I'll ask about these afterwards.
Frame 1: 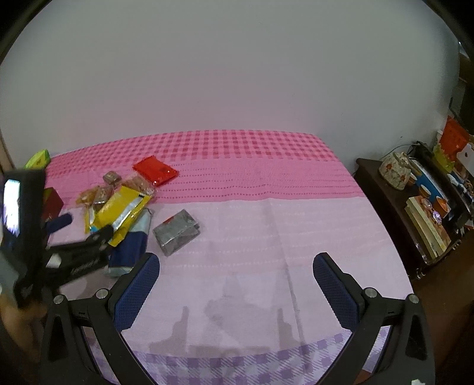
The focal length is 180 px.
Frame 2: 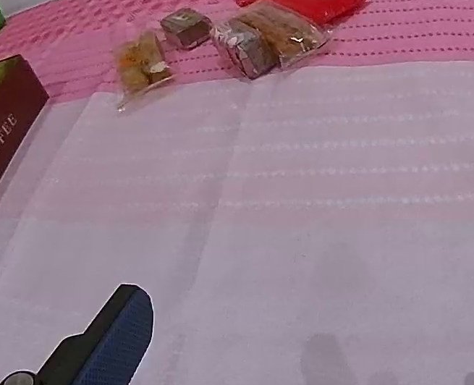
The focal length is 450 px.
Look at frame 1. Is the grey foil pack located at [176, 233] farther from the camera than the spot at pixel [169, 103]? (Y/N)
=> N
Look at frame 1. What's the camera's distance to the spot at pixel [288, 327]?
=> Looking through the camera, the spot at pixel [288, 327] is about 0.174 m away.
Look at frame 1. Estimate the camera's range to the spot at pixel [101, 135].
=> The estimated depth of the spot at pixel [101, 135] from the camera is 0.461 m.
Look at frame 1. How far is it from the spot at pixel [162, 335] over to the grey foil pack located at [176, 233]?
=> Measured point to point, the spot at pixel [162, 335] and the grey foil pack located at [176, 233] are 0.138 m apart.
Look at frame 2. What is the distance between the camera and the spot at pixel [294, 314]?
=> The depth of the spot at pixel [294, 314] is 0.190 m.
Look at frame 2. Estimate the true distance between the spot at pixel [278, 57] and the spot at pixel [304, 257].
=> The direct distance between the spot at pixel [278, 57] and the spot at pixel [304, 257] works out to 0.161 m.
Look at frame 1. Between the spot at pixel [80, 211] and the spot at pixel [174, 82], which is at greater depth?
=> As for the spot at pixel [80, 211] and the spot at pixel [174, 82], the farther away is the spot at pixel [174, 82].
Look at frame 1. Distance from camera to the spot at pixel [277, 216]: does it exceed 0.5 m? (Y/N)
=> N
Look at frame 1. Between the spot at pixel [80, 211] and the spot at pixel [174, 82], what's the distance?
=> The spot at pixel [80, 211] and the spot at pixel [174, 82] are 0.395 m apart.
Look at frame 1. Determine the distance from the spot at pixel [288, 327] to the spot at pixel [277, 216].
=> As the crow flies, the spot at pixel [288, 327] to the spot at pixel [277, 216] is 0.176 m.
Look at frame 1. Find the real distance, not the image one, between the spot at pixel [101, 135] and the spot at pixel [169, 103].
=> From the spot at pixel [101, 135] to the spot at pixel [169, 103] it is 0.272 m.
